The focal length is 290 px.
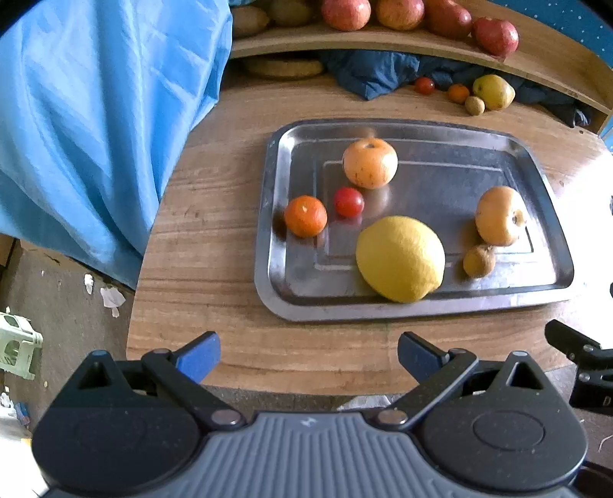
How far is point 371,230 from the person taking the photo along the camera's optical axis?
0.183m

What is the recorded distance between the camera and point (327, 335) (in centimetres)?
20.1

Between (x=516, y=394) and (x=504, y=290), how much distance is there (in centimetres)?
17.9

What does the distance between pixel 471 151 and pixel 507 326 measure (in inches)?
7.52

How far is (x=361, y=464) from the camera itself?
0.150ft

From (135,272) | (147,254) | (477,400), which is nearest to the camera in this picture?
(477,400)

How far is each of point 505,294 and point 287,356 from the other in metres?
0.185

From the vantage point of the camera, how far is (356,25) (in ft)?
0.832

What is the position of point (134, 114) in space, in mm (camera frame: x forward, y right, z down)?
(194, -157, -135)

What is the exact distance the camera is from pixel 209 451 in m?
0.048

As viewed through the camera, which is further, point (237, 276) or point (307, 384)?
point (237, 276)

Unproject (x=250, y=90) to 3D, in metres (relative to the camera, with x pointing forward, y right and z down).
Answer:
(0.332, -0.080, -0.240)

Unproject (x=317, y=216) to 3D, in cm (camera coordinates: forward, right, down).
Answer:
(21.6, 0.6, -3.7)

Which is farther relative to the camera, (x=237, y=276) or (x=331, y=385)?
(x=237, y=276)

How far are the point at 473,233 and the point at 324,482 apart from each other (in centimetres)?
24.4

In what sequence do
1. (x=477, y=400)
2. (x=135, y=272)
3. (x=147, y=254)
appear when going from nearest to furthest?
1. (x=477, y=400)
2. (x=147, y=254)
3. (x=135, y=272)

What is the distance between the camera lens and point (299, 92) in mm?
319

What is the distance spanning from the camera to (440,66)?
0.903ft

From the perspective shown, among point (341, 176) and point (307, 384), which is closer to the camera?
point (307, 384)

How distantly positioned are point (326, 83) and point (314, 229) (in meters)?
0.240

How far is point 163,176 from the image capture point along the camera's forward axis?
0.264 metres

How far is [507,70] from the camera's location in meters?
0.245

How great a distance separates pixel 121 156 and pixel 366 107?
27.6 centimetres
